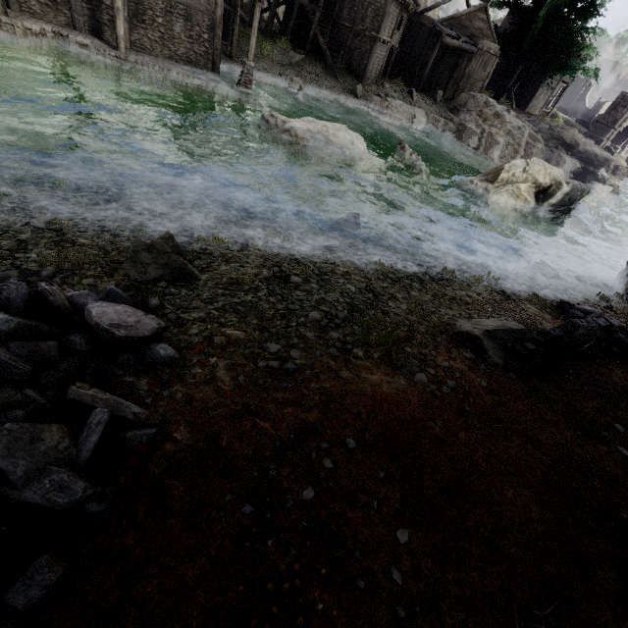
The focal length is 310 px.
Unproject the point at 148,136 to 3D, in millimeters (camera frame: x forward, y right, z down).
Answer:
(13070, -6882, -7372)

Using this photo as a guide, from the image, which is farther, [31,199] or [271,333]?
[31,199]

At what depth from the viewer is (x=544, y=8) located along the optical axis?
103 ft

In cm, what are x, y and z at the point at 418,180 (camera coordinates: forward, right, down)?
(1817, 605, -775)

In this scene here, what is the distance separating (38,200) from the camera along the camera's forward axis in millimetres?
7188

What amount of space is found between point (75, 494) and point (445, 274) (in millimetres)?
9299

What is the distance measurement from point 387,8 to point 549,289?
28730 mm

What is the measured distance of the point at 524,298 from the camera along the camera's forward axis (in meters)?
9.28

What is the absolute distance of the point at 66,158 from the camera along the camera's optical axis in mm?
9664

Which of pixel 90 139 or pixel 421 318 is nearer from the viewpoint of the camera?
pixel 421 318

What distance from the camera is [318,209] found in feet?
39.1

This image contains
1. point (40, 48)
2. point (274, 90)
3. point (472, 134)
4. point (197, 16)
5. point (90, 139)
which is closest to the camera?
point (90, 139)

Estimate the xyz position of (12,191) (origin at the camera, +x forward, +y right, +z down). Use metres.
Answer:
(7.25, -6.97, -2.82)

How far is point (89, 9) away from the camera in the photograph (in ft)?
54.2

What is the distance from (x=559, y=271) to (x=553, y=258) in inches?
116

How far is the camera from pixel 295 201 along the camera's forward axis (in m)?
12.0

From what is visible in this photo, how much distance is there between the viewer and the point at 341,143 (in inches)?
633

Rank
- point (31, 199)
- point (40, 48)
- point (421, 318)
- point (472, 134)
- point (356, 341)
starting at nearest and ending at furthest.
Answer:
point (356, 341) < point (421, 318) < point (31, 199) < point (40, 48) < point (472, 134)

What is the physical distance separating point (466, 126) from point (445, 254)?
93.2 feet

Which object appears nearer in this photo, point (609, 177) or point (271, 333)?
point (271, 333)

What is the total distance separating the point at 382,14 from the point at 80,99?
25.5m

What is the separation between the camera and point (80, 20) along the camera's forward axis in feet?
54.1

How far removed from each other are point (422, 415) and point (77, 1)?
2494 cm
